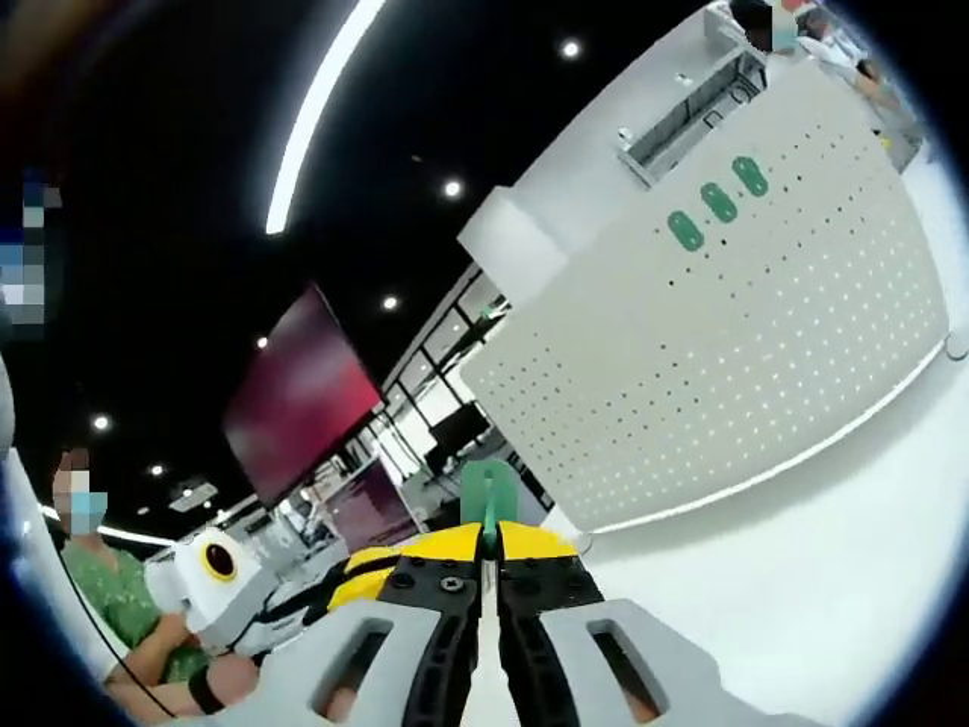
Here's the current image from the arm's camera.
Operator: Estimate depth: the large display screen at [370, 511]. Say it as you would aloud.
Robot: seven hundred fifty-four millimetres
